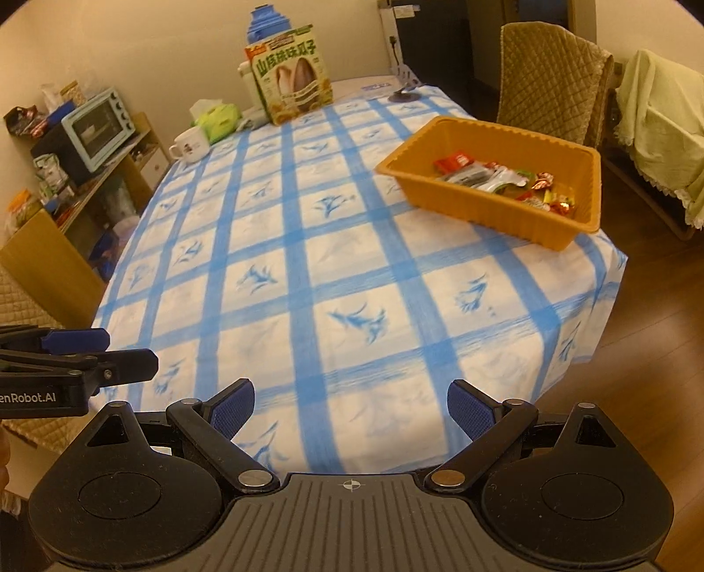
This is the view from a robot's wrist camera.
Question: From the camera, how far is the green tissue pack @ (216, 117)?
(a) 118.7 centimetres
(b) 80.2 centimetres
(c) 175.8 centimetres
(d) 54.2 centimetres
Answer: b

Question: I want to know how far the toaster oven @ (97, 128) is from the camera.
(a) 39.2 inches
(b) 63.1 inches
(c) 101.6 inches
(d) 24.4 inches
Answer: a

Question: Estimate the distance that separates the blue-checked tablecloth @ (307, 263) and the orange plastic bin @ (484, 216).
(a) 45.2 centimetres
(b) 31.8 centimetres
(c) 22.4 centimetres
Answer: c

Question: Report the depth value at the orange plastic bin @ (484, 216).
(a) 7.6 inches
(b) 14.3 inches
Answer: b

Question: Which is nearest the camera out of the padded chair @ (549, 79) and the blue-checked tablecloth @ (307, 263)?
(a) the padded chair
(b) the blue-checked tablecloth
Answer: b

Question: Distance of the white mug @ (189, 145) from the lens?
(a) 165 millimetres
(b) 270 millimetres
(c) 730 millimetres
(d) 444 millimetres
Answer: c

